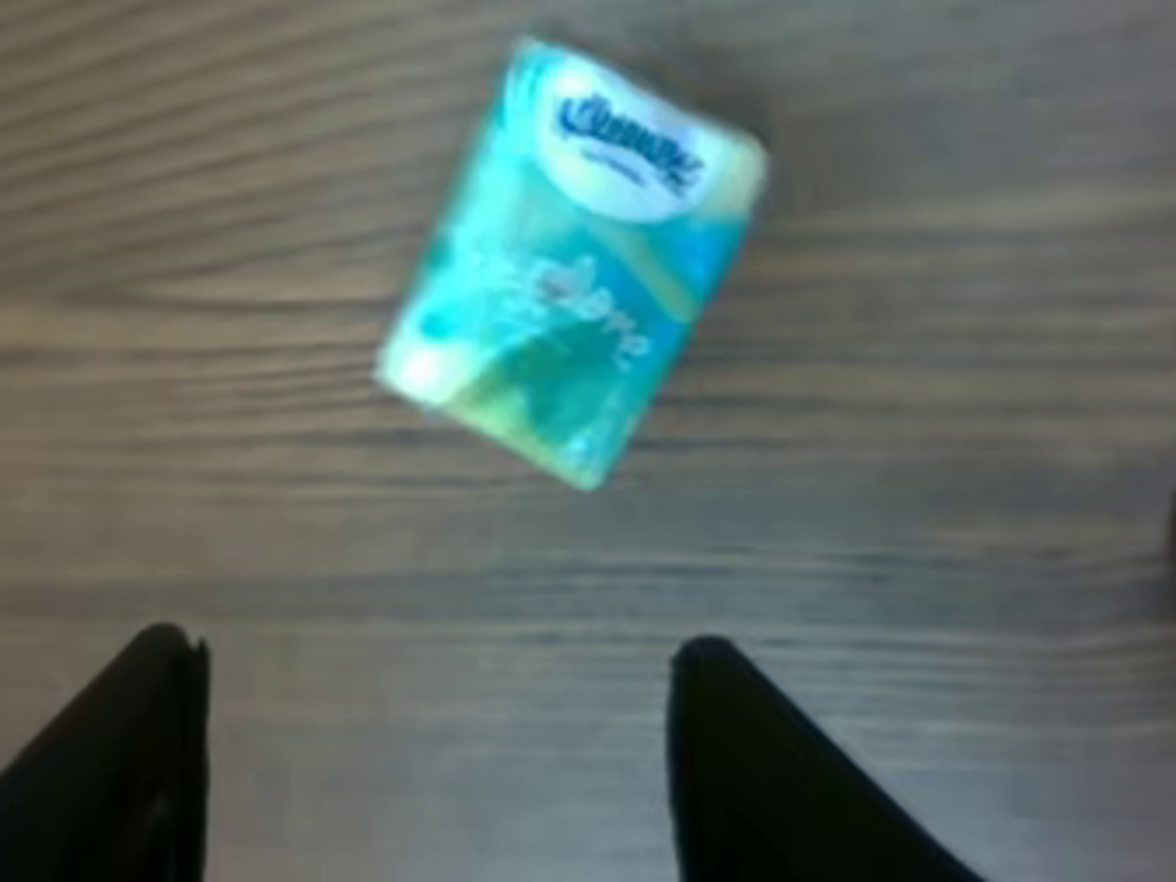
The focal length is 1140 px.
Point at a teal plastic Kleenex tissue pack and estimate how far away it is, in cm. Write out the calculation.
Position in the image: (600, 208)
Opposite edges: (486, 432), (653, 97)
Apparent size = sqrt((653 - 486)^2 + (432 - 97)^2) = 374 px
Real size ≈ 7.0 cm
Distance = focal length * real size / apparent size = 1140 * 7.0 / 374 = 21.3 cm
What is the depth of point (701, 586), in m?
0.247
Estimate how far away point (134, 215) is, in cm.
26.3
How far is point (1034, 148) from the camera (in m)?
0.220
